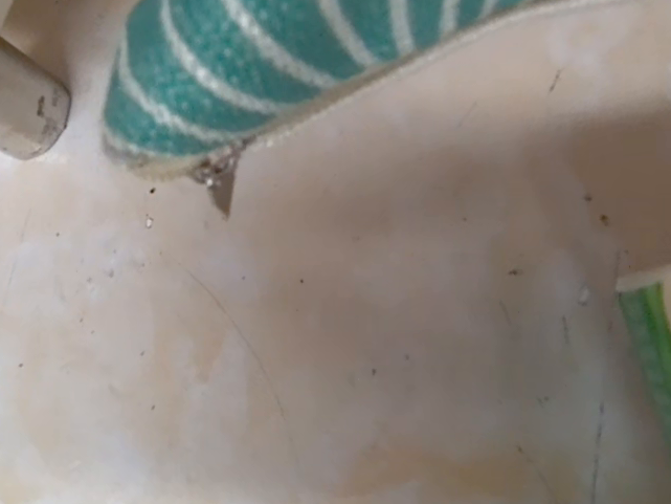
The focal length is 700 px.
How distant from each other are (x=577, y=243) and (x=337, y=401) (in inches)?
2.55

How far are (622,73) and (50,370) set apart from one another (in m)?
0.158

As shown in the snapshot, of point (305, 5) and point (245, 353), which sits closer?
point (305, 5)

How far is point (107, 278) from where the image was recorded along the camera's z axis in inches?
7.12

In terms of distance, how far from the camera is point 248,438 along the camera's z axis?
173mm

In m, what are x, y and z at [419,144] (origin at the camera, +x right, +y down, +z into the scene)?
(0.020, -0.026, 0.178)

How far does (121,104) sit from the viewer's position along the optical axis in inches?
3.26

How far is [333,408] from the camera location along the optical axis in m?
0.173

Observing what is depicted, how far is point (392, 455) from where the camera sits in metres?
0.170

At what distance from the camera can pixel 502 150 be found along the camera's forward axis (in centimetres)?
17.6

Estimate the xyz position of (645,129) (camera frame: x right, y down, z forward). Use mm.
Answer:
(70, -28, 174)

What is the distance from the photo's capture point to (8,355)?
180mm

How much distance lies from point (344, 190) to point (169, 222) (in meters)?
0.047

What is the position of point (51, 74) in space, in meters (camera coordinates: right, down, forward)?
(-0.079, -0.046, 0.181)

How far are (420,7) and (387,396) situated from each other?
10.7 cm

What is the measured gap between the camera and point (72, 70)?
188 mm

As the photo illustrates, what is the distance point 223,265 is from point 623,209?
94mm

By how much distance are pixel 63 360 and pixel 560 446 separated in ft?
0.396

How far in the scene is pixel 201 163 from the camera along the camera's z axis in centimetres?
9.2

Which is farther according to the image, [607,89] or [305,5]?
[607,89]
